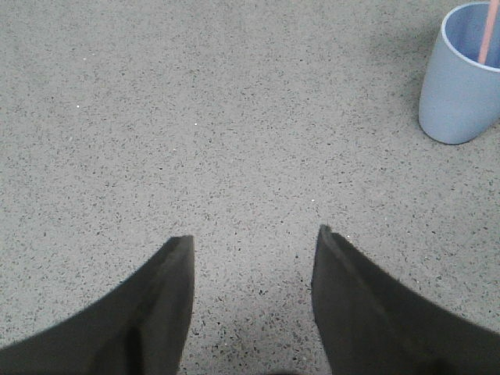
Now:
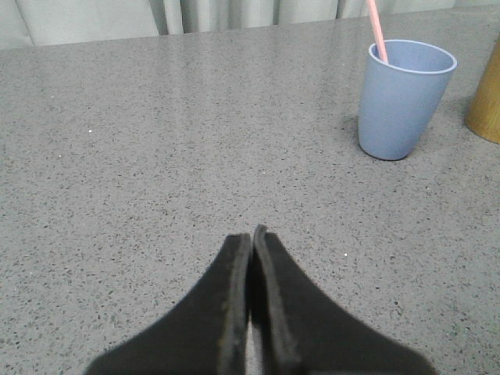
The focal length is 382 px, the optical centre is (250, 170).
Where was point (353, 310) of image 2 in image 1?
hidden
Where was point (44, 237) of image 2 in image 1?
[98, 245]
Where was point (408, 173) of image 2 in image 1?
[472, 163]
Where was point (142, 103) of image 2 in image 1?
[177, 65]
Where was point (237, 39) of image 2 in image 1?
out of view
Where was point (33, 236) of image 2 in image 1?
[89, 244]
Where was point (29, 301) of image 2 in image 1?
hidden
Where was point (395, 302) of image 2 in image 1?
hidden
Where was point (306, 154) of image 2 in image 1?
[356, 136]
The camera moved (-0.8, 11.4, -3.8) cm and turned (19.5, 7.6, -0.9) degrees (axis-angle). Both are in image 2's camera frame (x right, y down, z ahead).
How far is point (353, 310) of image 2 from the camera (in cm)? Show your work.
In image 1: hidden, so can't triangulate
Depth by eye ~ 26.9 cm
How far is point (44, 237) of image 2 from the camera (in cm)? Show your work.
In image 1: (98, 245)
Lens distortion: small
Without the rotation = (98, 245) rotated by (-19.5, -7.6, 0.9) degrees = (5, 404)
Disparity in y = 404 - 237 = 167 px
Pixels from centre = 404 - 170 = 234 px
Depth = (focal length * move down - pixels from centre * move ahead) / disparity = (382 * 11.4 - 234 * (-3.8)) / 167 = (4354.8 - (-889.2)) / 167 = 5244 / 167 = 31.4 cm
